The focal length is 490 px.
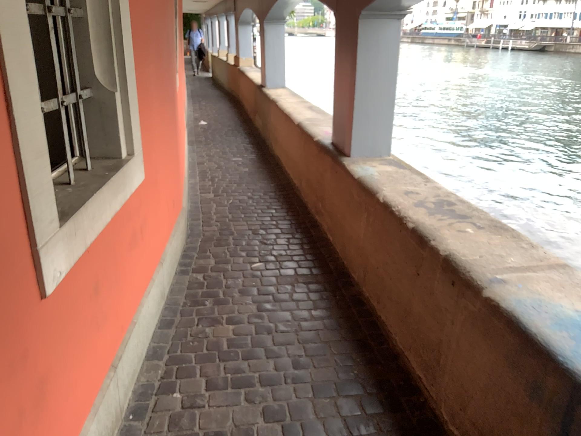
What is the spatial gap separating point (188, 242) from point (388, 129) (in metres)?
1.49

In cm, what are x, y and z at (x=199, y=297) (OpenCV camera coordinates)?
(-46, 42, 261)

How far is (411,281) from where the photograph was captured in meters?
2.06

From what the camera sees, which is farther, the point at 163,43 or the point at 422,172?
the point at 422,172

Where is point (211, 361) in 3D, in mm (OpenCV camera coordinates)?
(-323, 619, 2113)

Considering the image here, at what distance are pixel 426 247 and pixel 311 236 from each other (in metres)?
1.52

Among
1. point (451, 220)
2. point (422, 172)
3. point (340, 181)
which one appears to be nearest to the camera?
point (451, 220)

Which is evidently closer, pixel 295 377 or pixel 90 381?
pixel 90 381

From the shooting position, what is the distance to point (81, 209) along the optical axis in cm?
141

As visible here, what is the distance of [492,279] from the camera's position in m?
1.58

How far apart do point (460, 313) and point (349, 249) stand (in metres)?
1.31

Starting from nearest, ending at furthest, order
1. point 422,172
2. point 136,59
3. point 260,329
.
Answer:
point 136,59 → point 260,329 → point 422,172

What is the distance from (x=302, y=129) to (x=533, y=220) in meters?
2.42

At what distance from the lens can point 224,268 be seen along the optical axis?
9.59ft

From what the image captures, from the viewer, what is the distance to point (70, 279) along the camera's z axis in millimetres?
1371

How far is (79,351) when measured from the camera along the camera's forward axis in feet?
4.70

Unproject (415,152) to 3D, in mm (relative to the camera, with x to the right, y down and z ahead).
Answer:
(798, -407, 3000)

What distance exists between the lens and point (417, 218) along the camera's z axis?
2.11 m

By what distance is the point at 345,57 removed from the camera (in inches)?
119

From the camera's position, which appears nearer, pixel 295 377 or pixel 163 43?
pixel 295 377

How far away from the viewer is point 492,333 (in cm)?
148

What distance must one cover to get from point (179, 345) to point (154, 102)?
1139mm

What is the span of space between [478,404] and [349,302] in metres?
1.09
